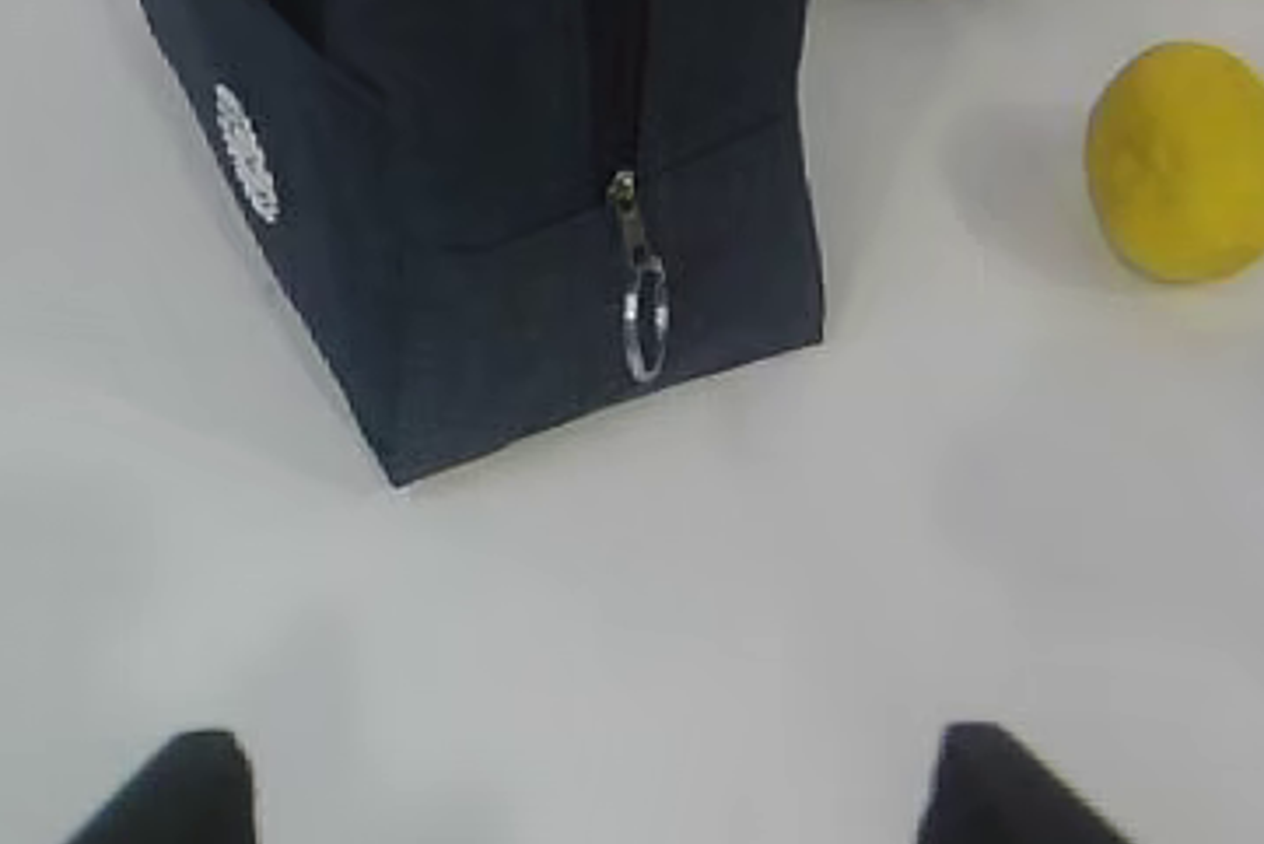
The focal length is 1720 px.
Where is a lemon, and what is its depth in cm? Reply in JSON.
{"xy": [1192, 138], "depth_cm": 42.9}
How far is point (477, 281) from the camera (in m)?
0.359
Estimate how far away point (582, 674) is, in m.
0.377
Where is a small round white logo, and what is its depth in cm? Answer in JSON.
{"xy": [243, 145], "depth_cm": 39.2}
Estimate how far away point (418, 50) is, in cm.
31.2
